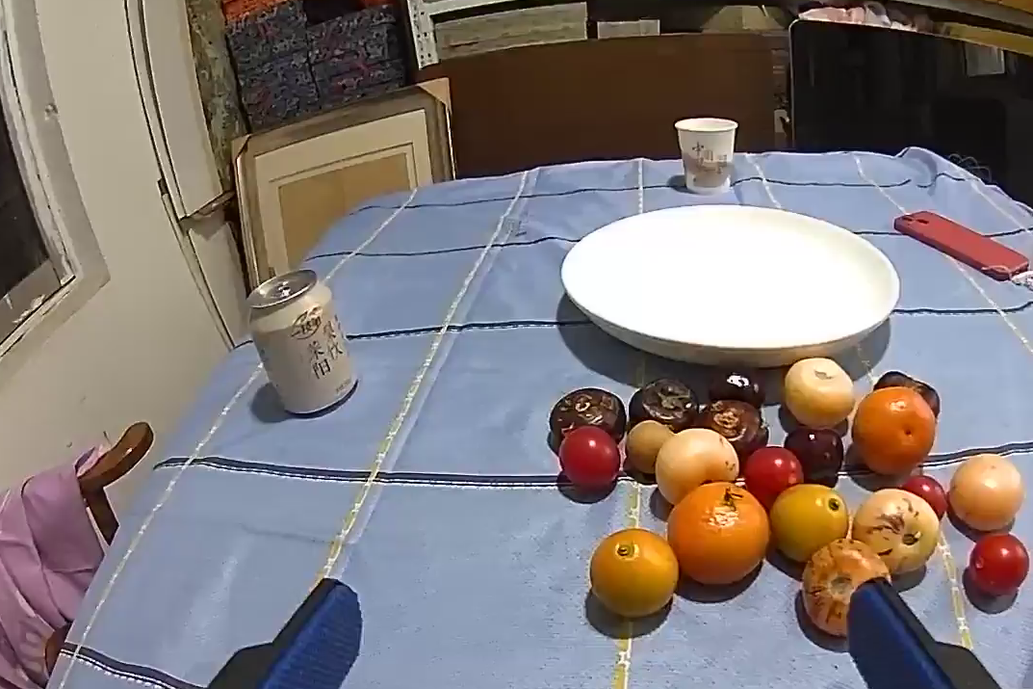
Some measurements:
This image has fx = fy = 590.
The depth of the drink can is 14 inches.
